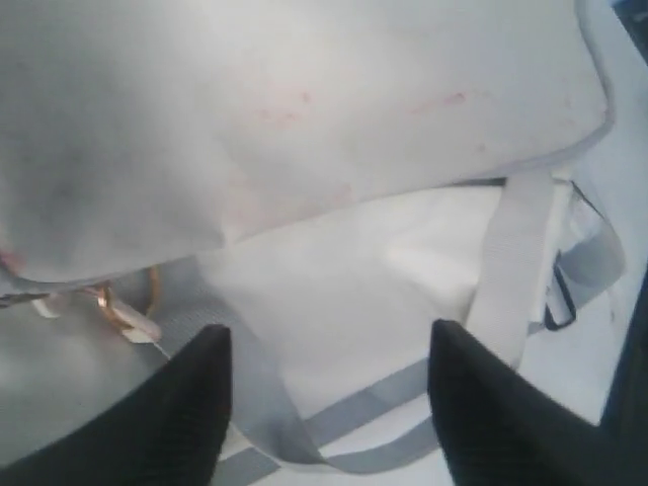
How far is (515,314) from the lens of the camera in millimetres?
278

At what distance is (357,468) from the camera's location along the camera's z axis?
9.41 inches

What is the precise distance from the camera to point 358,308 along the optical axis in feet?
0.858

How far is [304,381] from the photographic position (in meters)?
0.240

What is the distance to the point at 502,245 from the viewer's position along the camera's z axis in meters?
0.279

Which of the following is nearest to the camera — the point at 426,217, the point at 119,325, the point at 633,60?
the point at 119,325

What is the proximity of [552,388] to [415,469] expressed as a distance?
0.143 m

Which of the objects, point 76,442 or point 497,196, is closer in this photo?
point 76,442

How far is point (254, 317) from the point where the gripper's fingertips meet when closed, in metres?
0.118

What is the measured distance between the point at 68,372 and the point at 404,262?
16.8 cm

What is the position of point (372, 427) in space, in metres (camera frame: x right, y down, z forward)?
(0.025, 0.104, 0.252)

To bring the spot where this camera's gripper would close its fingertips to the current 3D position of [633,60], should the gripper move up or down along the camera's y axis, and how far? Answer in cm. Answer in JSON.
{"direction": "up", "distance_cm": 21.2}

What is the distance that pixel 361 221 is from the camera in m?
0.266

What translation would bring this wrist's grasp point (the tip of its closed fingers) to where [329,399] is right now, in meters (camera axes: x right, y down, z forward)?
(0.002, 0.056, 0.126)

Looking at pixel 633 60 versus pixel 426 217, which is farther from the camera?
pixel 633 60

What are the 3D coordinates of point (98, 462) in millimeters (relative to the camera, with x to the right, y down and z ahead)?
(-29, 31, 65)

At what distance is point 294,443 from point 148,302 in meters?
0.089

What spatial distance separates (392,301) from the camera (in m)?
0.271

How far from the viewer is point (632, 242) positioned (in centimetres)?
47.2

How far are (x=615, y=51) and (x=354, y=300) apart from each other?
1.529 feet

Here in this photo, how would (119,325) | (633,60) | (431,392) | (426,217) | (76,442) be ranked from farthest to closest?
(633,60), (426,217), (119,325), (431,392), (76,442)

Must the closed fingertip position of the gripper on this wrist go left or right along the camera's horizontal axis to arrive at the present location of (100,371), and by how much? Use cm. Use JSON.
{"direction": "left", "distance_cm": 8.8}

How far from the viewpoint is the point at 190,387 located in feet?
0.284

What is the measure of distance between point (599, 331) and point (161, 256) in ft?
1.228

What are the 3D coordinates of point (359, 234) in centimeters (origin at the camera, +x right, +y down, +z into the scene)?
(2.0, 0.7, 26.7)

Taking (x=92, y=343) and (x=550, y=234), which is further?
(x=550, y=234)

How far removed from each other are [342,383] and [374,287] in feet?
0.171
